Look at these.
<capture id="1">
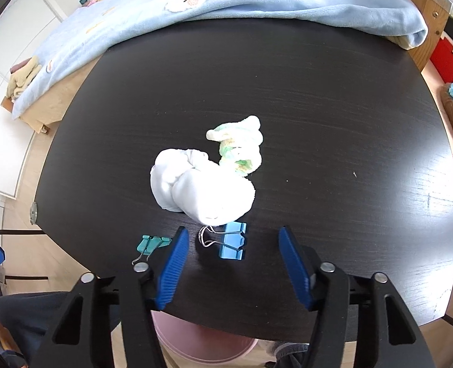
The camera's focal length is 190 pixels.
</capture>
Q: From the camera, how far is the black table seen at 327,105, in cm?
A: 14.4 centimetres
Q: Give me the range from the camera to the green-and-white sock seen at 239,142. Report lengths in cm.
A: 11.8 centimetres
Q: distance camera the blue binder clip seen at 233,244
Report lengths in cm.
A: 12.3 centimetres
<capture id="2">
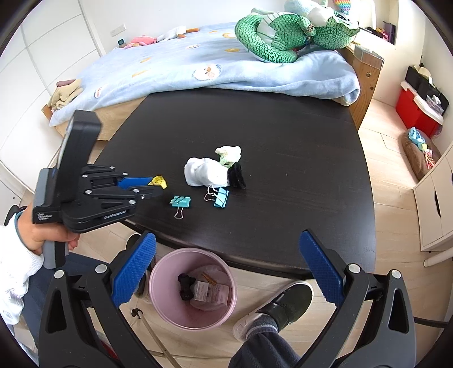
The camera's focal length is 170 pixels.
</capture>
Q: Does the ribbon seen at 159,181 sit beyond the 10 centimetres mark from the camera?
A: yep
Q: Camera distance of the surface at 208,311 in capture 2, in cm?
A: 44.1 centimetres
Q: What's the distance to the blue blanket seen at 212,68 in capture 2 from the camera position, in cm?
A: 41.4 centimetres
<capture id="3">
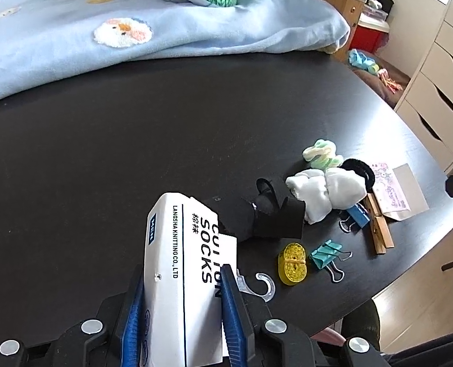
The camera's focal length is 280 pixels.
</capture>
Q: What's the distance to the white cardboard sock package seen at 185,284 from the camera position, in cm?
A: 9.4 centimetres
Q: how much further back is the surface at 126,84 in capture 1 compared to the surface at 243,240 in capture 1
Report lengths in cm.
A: 8.7 centimetres
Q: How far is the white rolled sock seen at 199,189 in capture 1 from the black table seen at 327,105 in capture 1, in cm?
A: 13.3 centimetres
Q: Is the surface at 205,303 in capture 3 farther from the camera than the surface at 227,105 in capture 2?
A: nope
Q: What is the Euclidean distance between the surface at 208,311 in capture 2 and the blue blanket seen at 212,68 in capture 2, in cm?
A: 73.1 centimetres
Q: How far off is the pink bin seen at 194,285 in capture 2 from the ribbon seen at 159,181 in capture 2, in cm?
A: 39.8 centimetres
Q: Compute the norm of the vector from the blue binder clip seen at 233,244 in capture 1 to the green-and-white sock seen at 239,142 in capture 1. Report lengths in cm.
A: 6.6 centimetres
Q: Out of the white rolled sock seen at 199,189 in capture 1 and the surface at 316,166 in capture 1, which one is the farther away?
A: the surface at 316,166 in capture 1
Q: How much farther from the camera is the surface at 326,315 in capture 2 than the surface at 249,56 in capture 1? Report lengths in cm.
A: 20.8 centimetres
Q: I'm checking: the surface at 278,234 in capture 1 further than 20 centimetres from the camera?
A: nope
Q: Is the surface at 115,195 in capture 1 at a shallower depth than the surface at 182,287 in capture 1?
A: nope
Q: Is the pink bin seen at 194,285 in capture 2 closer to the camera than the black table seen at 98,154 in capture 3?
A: nope
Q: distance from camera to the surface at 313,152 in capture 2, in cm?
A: 26.8 centimetres
